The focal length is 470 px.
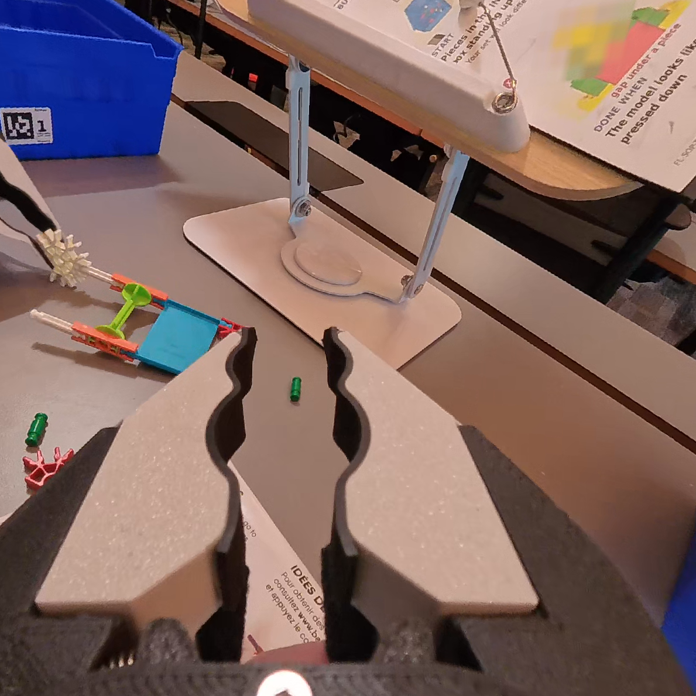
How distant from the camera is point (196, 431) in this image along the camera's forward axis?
8.8 cm

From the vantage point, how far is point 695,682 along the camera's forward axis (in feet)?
0.659

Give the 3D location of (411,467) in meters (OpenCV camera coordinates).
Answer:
(0.010, 0.022, 0.085)

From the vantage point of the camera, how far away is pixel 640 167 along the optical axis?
0.247 metres

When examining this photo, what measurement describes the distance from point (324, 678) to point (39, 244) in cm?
32.0

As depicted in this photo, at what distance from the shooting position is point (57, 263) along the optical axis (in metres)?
0.287

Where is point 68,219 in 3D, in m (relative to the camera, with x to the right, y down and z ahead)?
(-0.227, -0.102, 0.358)

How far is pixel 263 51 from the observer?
6.574 ft

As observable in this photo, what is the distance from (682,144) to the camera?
0.807 ft

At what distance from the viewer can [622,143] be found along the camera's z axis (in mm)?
253

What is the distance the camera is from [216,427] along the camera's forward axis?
9.1cm

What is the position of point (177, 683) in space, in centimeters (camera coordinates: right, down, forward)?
(-1.9, 3.6, 4.6)

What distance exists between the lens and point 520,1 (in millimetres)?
291
